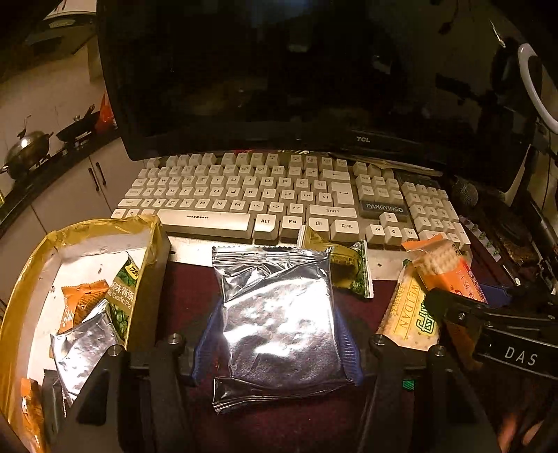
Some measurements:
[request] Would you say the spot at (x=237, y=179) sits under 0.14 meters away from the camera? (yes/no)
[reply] No
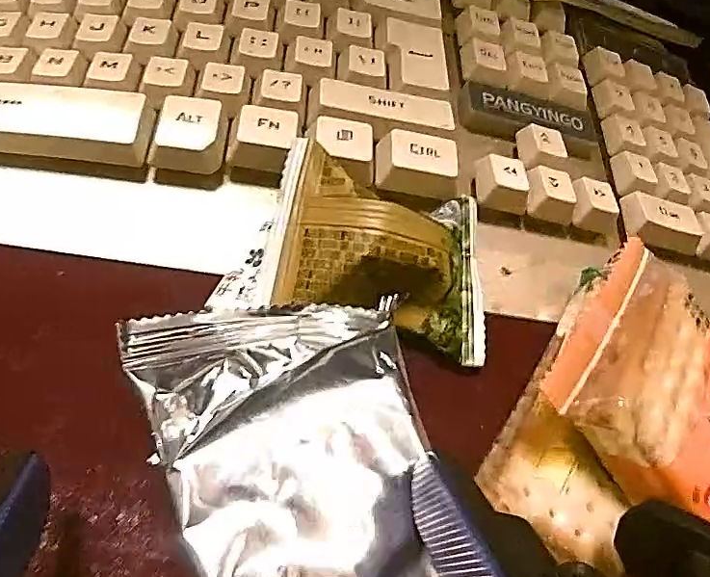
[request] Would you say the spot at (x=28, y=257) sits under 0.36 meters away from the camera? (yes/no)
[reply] Yes
